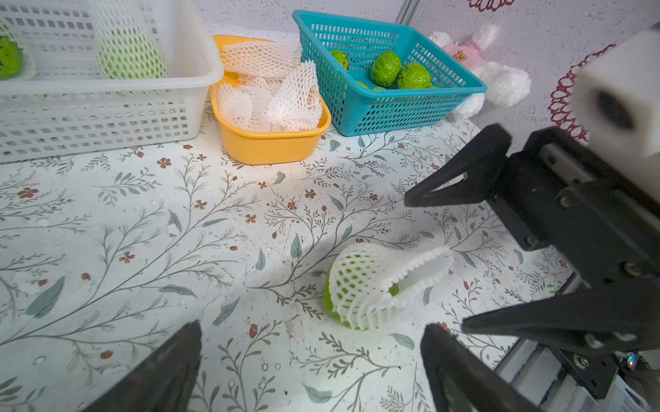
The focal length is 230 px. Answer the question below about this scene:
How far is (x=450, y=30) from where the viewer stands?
2.210 ft

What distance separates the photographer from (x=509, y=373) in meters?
0.280

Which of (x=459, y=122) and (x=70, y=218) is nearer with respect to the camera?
(x=70, y=218)

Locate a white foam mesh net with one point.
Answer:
(362, 283)

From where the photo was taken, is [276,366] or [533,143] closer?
[533,143]

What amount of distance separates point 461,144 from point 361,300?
491 mm

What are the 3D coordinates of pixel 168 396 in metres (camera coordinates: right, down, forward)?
(-0.052, 0.058, 0.072)

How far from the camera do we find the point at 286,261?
26.6 centimetres

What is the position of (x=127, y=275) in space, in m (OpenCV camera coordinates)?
(-0.192, 0.062, 0.209)

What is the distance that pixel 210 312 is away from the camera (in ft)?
0.705

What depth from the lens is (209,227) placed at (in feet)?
0.851

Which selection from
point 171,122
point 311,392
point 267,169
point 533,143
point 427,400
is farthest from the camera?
point 267,169

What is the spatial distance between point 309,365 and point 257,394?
48 mm

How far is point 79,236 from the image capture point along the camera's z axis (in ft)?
0.698

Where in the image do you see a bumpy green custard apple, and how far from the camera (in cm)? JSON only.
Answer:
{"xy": [330, 304], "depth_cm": 22.8}

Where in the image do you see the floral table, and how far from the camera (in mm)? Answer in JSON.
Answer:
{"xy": [141, 232], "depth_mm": 232}

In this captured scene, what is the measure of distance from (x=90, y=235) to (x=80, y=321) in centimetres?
7.8

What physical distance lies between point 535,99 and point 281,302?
2.308 feet

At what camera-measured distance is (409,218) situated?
36.4 cm

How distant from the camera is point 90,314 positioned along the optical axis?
0.185 metres
